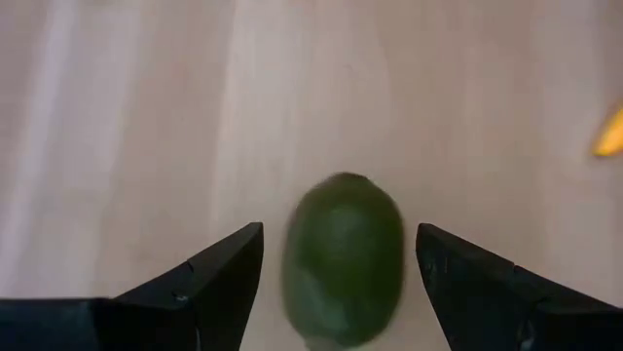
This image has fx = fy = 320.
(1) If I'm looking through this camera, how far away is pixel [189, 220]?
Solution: roughly 15.8 centimeters
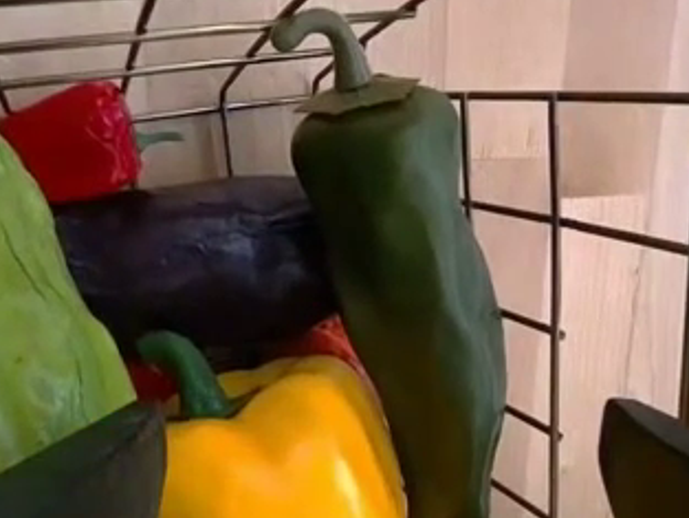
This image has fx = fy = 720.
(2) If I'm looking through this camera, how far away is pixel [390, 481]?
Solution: roughly 16.4 centimeters
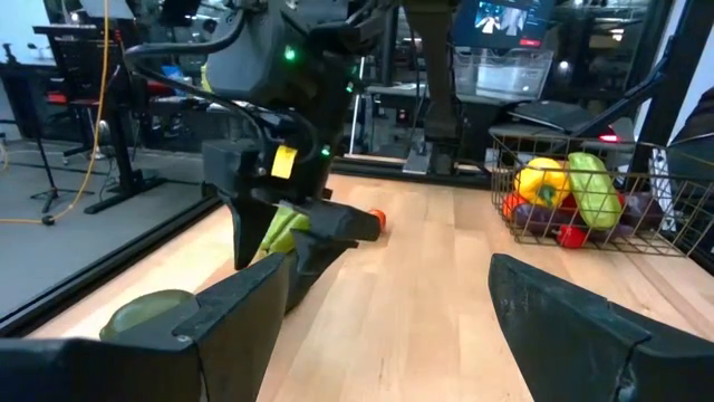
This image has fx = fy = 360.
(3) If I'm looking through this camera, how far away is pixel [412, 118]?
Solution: roughly 121.4 centimeters
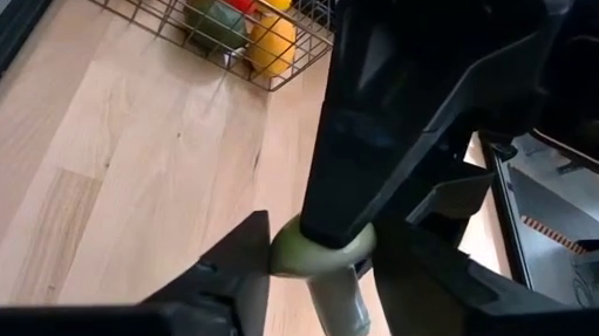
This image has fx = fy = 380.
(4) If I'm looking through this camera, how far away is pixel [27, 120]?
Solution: roughly 28.9 centimeters
